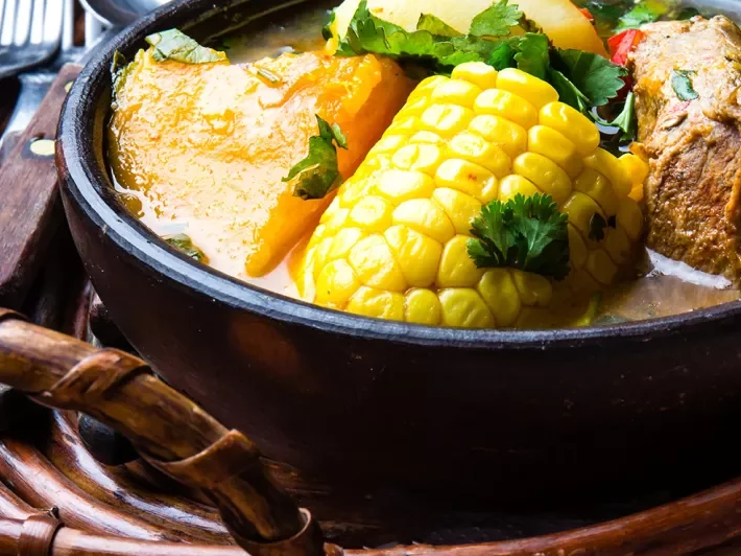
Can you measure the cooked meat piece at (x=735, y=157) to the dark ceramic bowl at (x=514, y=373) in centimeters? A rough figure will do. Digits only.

7

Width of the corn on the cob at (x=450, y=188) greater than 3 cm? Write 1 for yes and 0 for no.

1

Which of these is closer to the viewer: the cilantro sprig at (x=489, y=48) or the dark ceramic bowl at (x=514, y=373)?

dark ceramic bowl

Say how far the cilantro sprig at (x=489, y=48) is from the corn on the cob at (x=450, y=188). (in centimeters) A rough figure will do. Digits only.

5

